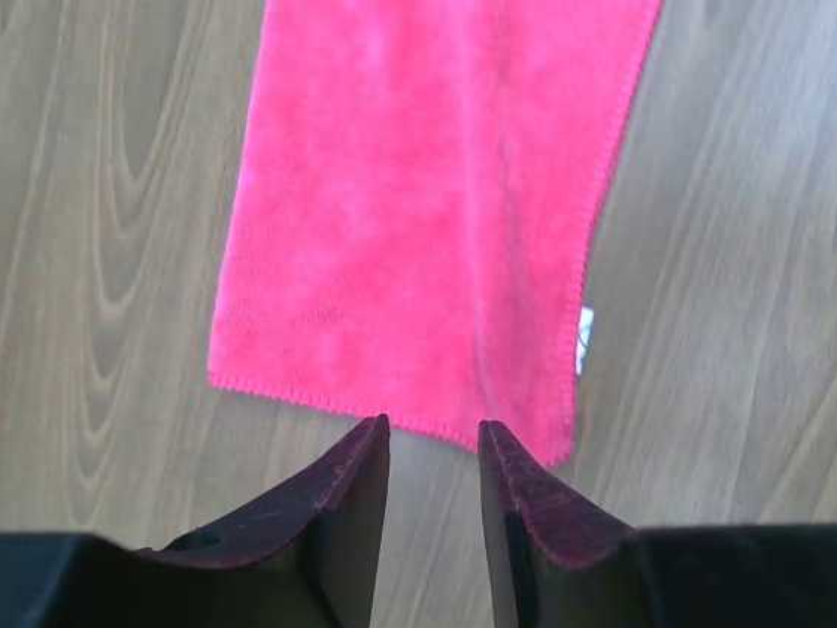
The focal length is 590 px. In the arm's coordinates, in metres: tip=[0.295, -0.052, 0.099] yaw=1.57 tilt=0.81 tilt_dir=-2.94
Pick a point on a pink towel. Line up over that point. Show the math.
Pink towel: pixel (428, 157)
Spot straight below the gripper: (483, 387)
Gap right in the picture ≈ -0.022 m
Gap up in the picture ≈ 0.090 m
Picture right, in the arm's axes = (cos(yaw), sin(yaw)) = (cos(1.57), sin(1.57)) = (0.001, 1.000)
Picture up, in the arm's axes = (-sin(yaw), cos(yaw)) = (-1.000, 0.001)
Move = gap right × picture right + gap up × picture up = -0.022 × (0.001, 1.000) + 0.090 × (-1.000, 0.001) = (-0.090, -0.022) m
Goal = tip + move = (0.295, -0.052) + (-0.090, -0.022) = (0.205, -0.074) m
Distance to move = √((-0.090)² + (-0.022)²) = 0.093 m
Lined up to begin with (within 0.02 m)? 0.093 ≥ 0.02, so no
